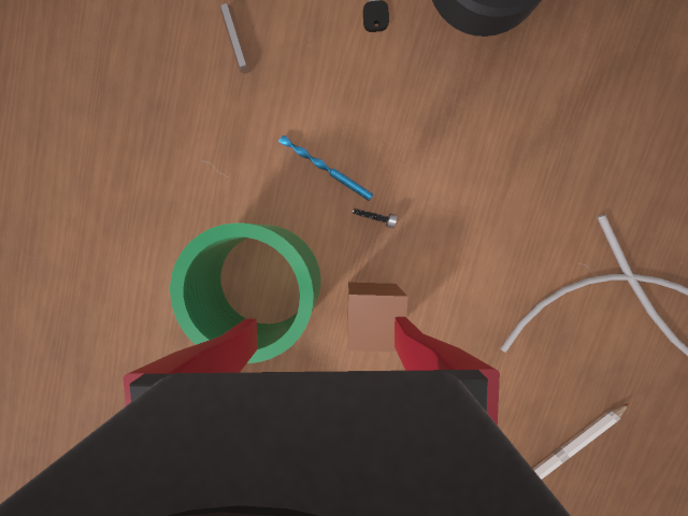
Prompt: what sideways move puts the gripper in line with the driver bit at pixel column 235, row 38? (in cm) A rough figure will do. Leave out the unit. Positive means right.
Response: -7

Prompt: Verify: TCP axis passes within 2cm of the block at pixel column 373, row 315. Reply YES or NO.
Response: NO

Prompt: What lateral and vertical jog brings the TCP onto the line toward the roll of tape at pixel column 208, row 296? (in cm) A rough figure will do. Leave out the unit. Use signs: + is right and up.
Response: [-9, 1]

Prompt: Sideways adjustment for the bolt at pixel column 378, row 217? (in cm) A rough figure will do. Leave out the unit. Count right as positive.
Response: 4

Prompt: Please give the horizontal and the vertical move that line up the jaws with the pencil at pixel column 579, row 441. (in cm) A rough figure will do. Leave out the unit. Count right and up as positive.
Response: [22, -13]

